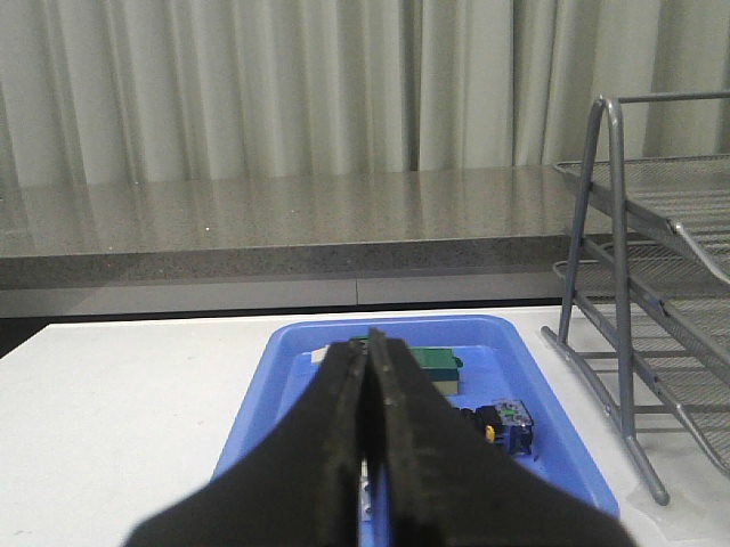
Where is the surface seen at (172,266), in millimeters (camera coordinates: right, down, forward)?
(-256, 24, 745)

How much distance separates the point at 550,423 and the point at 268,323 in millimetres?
402

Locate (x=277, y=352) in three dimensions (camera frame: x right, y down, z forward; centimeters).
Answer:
(-9.2, 10.9, 58.4)

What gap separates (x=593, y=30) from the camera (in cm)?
117.1

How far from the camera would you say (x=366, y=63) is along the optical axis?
1.205m

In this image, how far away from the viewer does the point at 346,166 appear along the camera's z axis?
124.0cm

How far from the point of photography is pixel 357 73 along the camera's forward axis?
1.205 meters

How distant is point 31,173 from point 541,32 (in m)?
1.168

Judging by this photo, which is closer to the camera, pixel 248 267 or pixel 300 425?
pixel 300 425

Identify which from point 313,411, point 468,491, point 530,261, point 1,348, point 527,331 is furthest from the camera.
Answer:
point 1,348

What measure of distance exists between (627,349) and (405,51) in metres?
0.903

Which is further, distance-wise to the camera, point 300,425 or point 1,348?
point 1,348

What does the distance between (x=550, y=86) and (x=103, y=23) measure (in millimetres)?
971

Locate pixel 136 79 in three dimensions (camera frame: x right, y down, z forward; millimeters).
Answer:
(-498, -367, 1224)

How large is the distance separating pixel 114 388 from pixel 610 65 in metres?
1.114

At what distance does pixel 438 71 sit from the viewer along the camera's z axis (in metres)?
1.189

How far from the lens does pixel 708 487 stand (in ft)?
1.336

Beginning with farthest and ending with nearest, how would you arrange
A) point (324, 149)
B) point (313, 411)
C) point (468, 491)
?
point (324, 149), point (313, 411), point (468, 491)

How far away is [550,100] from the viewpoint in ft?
3.927

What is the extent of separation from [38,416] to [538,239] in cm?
58.9

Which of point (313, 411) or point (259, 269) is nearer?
point (313, 411)

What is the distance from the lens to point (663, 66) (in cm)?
118.6

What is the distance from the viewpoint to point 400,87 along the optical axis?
1188 mm
